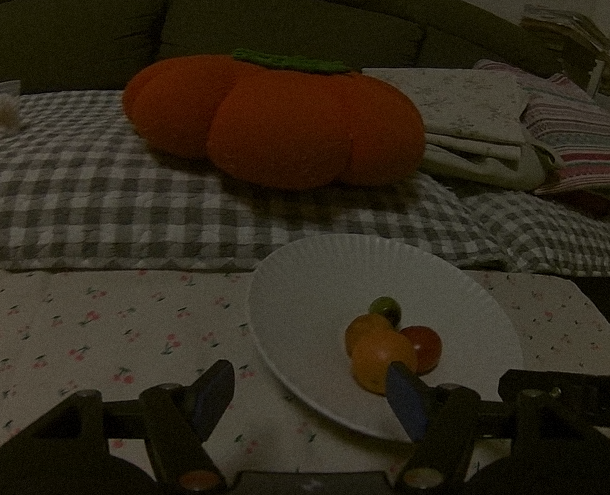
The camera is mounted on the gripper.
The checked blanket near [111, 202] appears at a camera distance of 31cm.
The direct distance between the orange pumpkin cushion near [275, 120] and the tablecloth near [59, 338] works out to 25cm.
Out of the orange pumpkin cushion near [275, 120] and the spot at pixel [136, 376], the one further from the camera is the orange pumpkin cushion near [275, 120].
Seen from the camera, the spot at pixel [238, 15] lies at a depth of 71cm.
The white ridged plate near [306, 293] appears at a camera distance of 30cm.
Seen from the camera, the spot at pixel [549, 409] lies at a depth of 7cm.
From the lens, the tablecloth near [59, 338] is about 23cm away.
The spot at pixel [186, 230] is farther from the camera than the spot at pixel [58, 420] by 25cm.
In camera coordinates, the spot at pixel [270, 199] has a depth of 37cm.
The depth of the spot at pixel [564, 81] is 70cm.
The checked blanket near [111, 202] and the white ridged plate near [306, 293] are 19cm apart.
